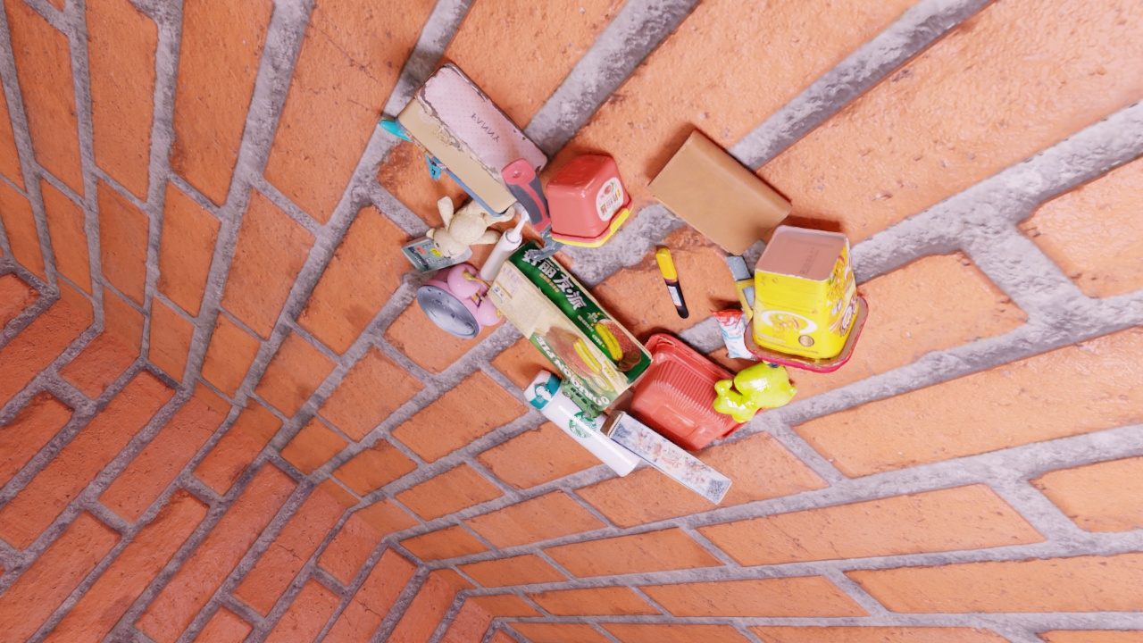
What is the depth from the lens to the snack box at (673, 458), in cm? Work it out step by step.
Opposite edges: (607, 418), (725, 494)
True size parallel to the image plane ≈ 20.8 cm
Size in the image = √((725 - 607)² + (494 - 418)²) = 140 px
Focal length ≈ 820 px
Distance = focal length · true size / size in the image = 820 · 20.8 / 140 = 121.8 cm
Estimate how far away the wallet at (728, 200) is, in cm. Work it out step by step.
Opposite edges: (671, 157), (767, 233)
True size parallel to the image plane ≈ 13.1 cm
Size in the image = √((767 - 671)² + (233 - 157)²) = 122 px
Distance = focal length · true size / size in the image = 820 · 13.1 / 122 = 88.0 cm
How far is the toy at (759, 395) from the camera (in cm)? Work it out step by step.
Opposite edges: (714, 409), (788, 376)
True size parallel to the image plane ≈ 10.6 cm
Size in the image = √((788 - 714)² + (409 - 376)²) = 81 px
Distance = focal length · true size / size in the image = 820 · 10.6 / 81 = 107.3 cm
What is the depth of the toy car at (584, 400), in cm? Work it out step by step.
Opposite edges: (560, 381), (601, 414)
True size parallel to the image plane ≈ 8.5 cm
Size in the image = √((601 - 560)² + (414 - 381)²) = 53 px
Distance = focal length · true size / size in the image = 820 · 8.5 / 53 = 131.5 cm
